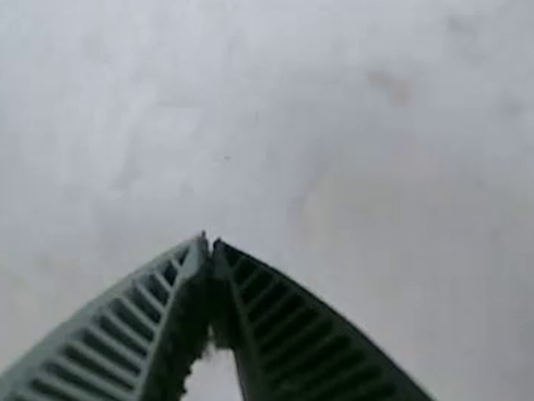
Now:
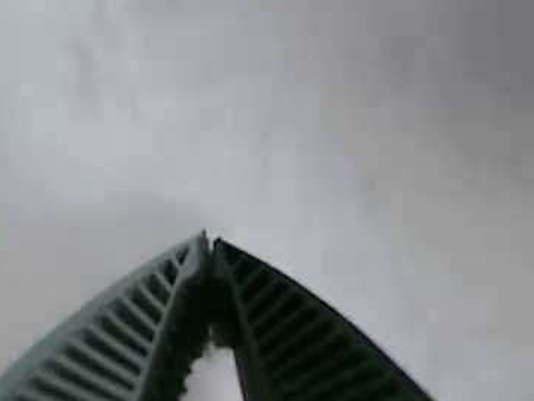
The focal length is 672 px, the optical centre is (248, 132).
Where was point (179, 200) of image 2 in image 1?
hidden
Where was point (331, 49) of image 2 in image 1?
[508, 286]
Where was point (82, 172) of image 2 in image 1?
hidden
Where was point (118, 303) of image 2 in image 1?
on the gripper
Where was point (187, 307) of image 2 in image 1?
on the gripper
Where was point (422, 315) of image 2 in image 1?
out of view
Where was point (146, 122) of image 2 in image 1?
hidden
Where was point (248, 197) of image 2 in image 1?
out of view
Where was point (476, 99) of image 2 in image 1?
out of view
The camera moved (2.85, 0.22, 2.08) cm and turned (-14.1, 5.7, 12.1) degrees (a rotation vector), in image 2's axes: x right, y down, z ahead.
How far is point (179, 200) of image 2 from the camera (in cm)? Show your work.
Same point in image 1: hidden, so can't triangulate
Depth ~ 14.1 cm
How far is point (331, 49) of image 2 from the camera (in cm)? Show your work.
Same point in image 1: (508, 286)
Lens distortion: small
Corrected for the turn = (508, 286) rotated by (14.1, -5.7, -12.1) degrees = (439, 69)
Parallax in x = 439 - 331 = 108 px
Pixels from centre = 439 - 248 = 191 px
Depth = (focal length * move right - pixels from centre * move ahead) / parallax = (672 * 2.85 - 191 * 2.08) / 108 = (1915.2 - 397.28) / 108 = 1517.92 / 108 = 14.1 cm
